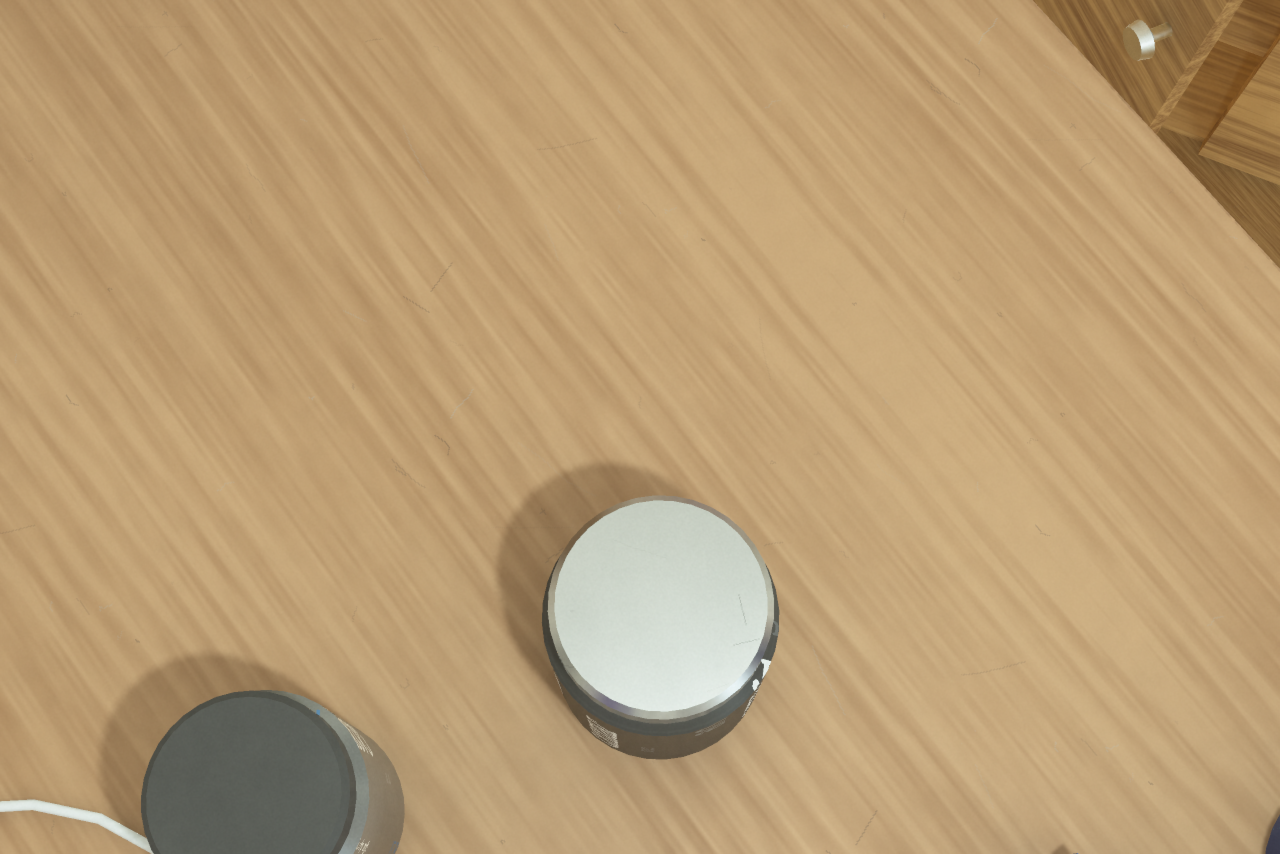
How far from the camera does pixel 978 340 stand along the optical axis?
2.005 ft

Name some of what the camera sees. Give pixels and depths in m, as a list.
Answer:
- jar (660, 625): 0.481 m

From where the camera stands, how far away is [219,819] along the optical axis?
469mm

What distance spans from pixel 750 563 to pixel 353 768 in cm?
12.8

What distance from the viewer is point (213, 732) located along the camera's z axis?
0.475 meters

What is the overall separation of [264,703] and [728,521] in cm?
14.1

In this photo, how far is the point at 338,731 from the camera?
49.3 centimetres

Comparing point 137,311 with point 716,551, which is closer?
point 716,551

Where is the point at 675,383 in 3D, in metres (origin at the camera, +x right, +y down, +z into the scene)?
(0.013, -0.015, 0.607)

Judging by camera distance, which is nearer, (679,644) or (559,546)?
(679,644)

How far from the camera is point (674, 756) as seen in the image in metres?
0.559

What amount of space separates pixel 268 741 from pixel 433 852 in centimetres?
10.9

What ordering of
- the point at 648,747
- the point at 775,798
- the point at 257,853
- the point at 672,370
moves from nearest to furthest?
the point at 257,853, the point at 648,747, the point at 775,798, the point at 672,370

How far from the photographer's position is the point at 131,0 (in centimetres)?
65.1

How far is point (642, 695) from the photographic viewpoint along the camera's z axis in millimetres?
476

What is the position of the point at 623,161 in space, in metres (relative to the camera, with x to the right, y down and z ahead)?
(-0.006, -0.098, 0.631)

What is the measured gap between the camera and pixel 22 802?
1.853ft

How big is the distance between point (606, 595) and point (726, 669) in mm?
40
